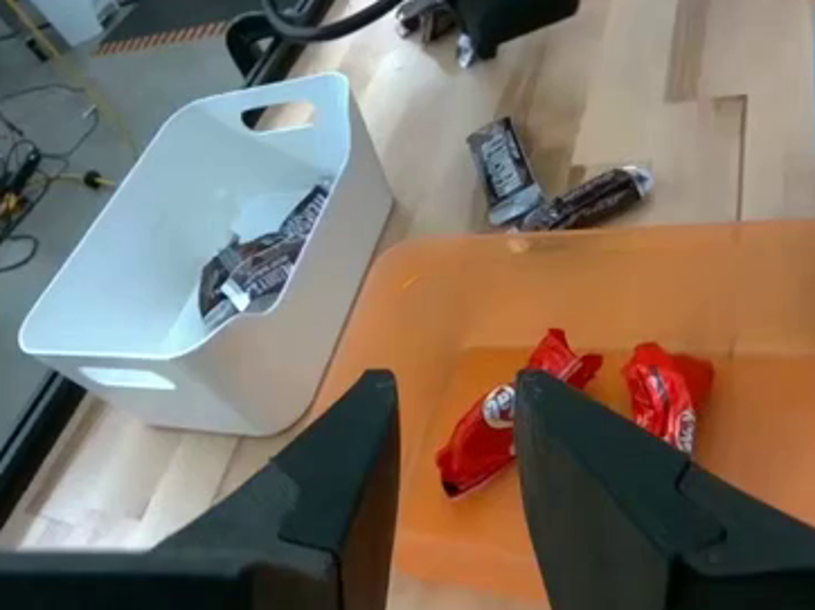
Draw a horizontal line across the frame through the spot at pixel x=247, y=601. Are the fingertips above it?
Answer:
Yes
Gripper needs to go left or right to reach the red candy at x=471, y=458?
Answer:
Right
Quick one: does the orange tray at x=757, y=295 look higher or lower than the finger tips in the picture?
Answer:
Higher
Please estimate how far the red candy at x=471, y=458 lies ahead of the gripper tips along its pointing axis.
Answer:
0.145 m
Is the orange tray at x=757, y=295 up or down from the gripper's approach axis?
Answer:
Down
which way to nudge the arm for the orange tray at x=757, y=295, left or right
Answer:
Right
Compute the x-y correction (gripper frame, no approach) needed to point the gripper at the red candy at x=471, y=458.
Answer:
Right 0.020 m and down 0.109 m
